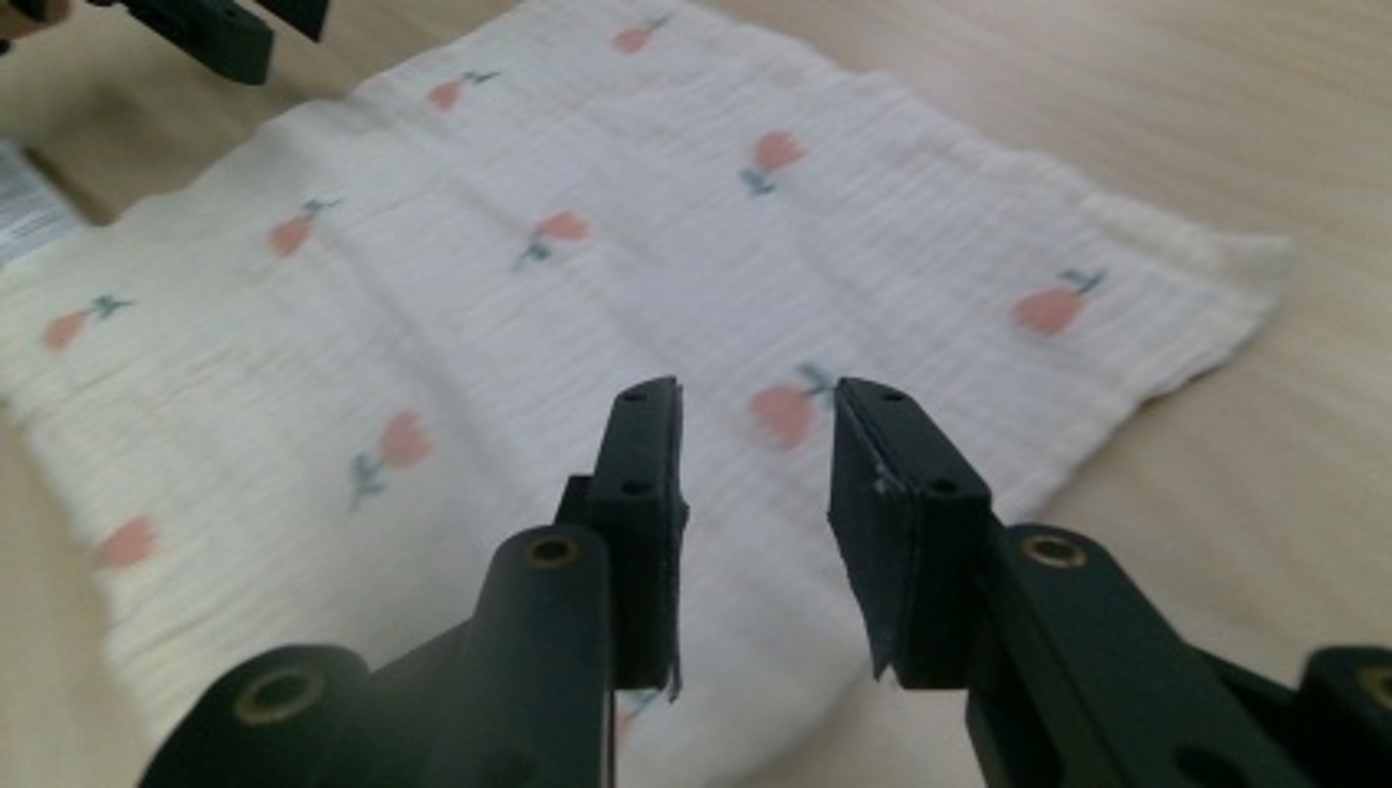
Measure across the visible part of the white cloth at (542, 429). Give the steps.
True size ≈ 27.9 cm
Edge pixels: (114, 631), (1079, 177)
Apparent size = √((1079 − 114)² + (631 − 177)²) = 1066 px
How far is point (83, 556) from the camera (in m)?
0.180
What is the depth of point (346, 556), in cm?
17.0
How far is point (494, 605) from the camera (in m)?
0.061
